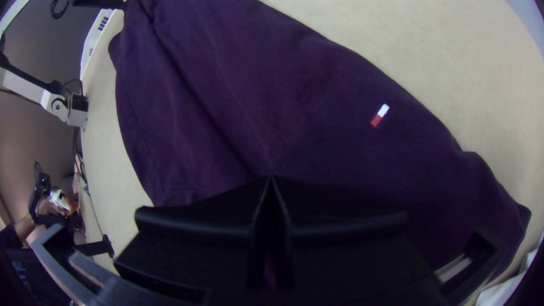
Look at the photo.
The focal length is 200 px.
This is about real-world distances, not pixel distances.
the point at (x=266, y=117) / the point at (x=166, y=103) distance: 9.6 cm
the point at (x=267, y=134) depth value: 12.2 cm
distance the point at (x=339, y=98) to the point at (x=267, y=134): 4.9 cm
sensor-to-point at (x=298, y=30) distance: 12.0 cm
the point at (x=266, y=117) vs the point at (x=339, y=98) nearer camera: The point at (x=339, y=98)
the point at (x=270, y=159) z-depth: 11.8 cm
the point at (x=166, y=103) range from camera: 15.4 cm
